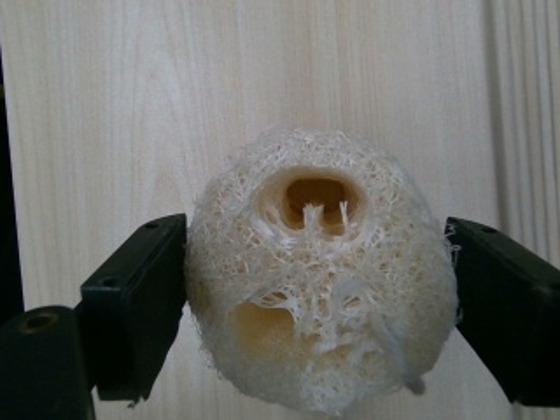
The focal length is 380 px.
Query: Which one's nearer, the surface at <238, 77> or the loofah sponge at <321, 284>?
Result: The loofah sponge at <321, 284>.
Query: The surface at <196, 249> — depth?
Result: Approximately 86 mm.
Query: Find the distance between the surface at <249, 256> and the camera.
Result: Approximately 81 mm.
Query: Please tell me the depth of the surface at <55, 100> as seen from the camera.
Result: Approximately 166 mm.
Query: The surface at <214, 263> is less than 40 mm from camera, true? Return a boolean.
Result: False
